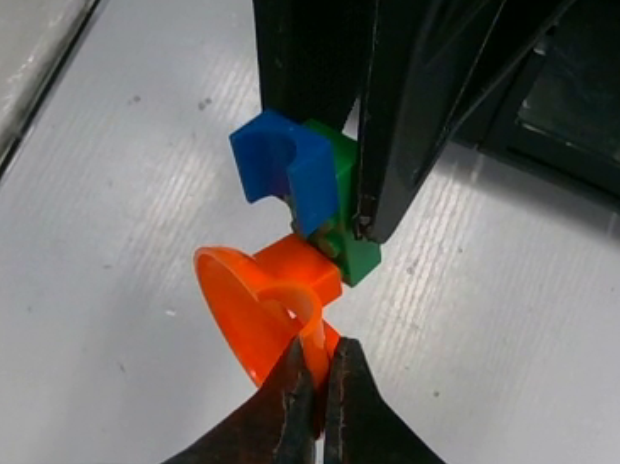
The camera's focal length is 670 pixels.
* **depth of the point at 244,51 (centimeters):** 42.7
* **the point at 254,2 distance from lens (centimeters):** 11.5
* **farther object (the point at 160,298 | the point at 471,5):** point at 160,298
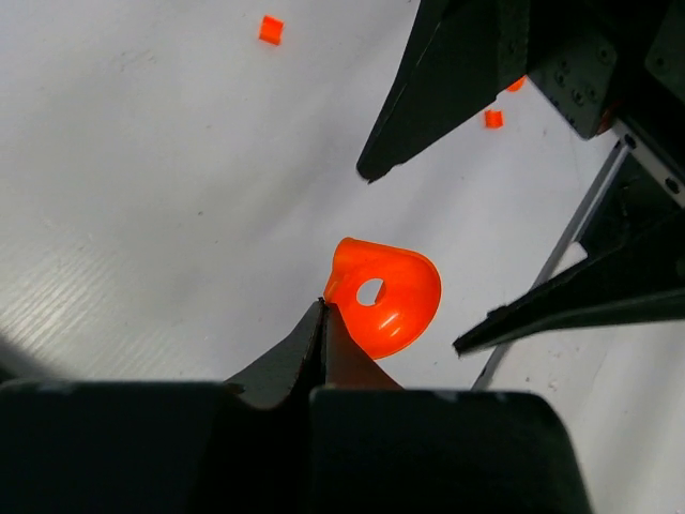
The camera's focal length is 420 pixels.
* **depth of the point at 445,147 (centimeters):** 39.8
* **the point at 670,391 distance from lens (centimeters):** 53.9
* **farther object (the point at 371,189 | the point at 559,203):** point at 559,203
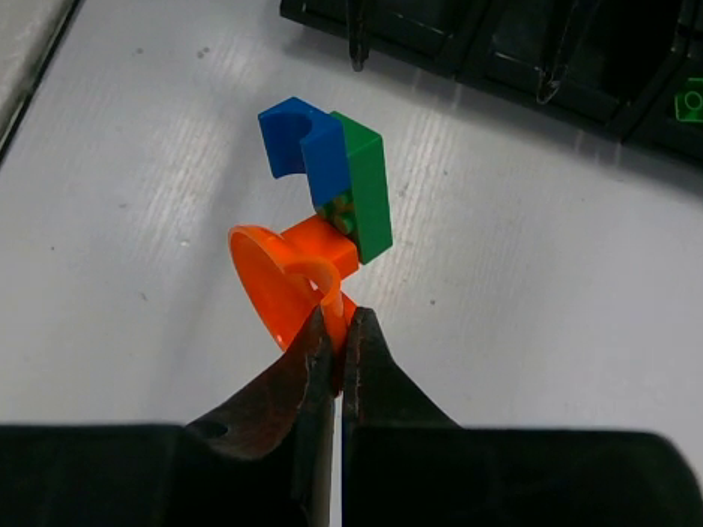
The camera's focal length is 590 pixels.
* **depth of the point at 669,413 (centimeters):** 38.7
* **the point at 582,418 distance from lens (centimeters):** 37.9
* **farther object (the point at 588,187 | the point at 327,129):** point at 588,187
